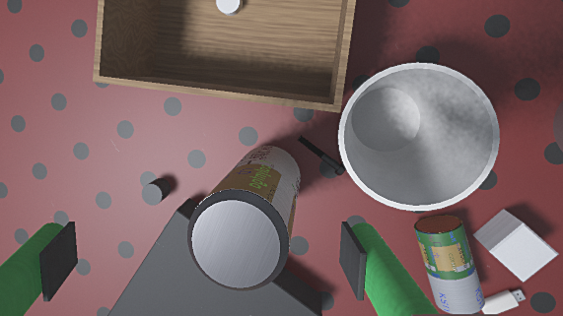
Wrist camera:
Input: Tell me the distance between the camera and the cap at column 229, row 2. (in millimeters) A rough figure will do.
Output: about 292 mm
Input: I need the distance from the fingertips to the battery. (in millimeters) A rough figure will do.
Output: about 205 mm
Input: how far is the cup in front of gripper along the direction its pointing
(in millimeters) A rough figure will do.
Output: about 135 mm
